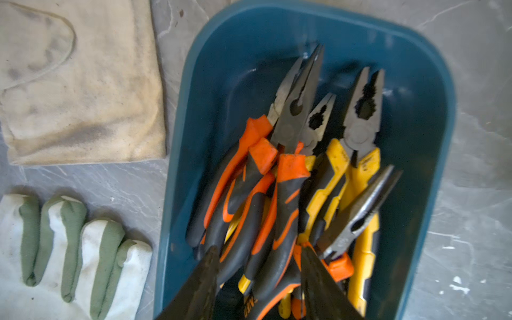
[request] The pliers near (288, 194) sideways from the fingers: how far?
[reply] 2.0 cm right
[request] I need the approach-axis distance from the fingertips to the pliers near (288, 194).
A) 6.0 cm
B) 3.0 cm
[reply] B
